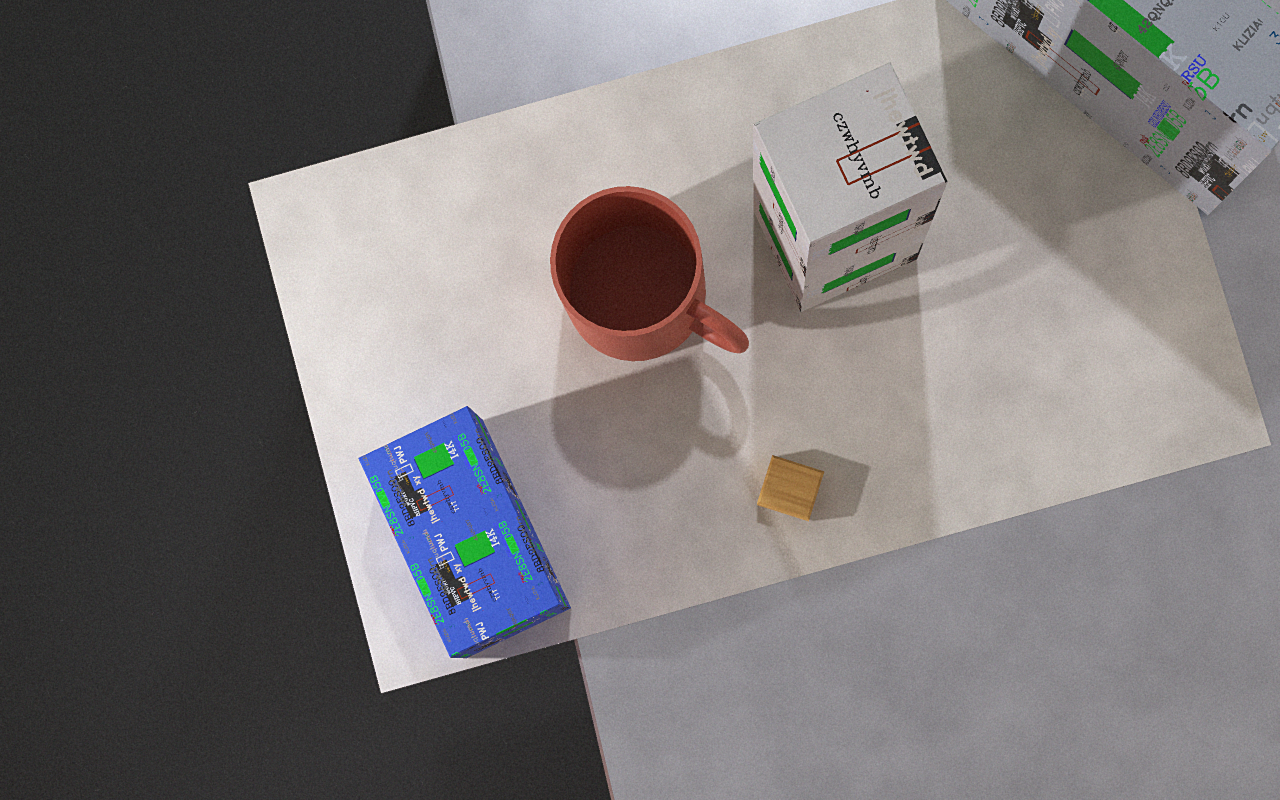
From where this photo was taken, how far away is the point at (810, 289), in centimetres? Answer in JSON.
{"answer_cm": 132}

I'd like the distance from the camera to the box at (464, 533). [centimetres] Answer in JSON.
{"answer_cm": 131}

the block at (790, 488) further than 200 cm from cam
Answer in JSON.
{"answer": false}

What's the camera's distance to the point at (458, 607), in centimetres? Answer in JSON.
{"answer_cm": 130}

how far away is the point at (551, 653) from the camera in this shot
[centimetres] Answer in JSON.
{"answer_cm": 231}

